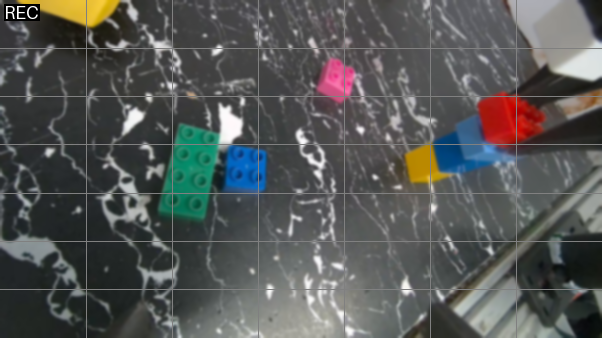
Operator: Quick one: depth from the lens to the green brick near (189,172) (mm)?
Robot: 204
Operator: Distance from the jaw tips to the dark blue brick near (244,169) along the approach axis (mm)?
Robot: 133
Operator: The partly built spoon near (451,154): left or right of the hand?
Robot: right
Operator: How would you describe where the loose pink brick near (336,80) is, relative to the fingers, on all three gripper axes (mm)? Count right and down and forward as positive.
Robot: +47, -25, +228
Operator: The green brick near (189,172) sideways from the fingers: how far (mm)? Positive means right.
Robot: -72
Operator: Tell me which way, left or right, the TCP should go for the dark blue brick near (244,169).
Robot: left
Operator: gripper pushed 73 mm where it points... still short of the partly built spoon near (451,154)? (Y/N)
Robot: Y
